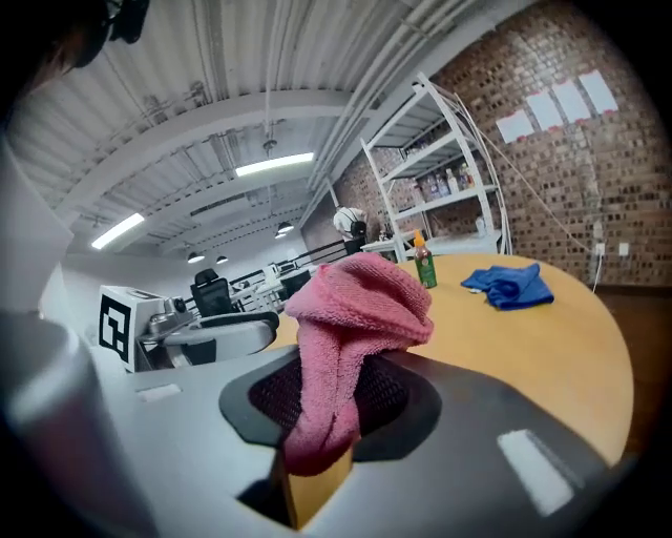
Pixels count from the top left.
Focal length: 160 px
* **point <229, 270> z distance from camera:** 448.4 centimetres
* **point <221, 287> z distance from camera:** 192.4 centimetres
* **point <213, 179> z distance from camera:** 248.0 centimetres
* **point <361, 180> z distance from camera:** 274.8 centimetres
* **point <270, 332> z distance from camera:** 12.5 centimetres
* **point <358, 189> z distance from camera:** 294.7 centimetres
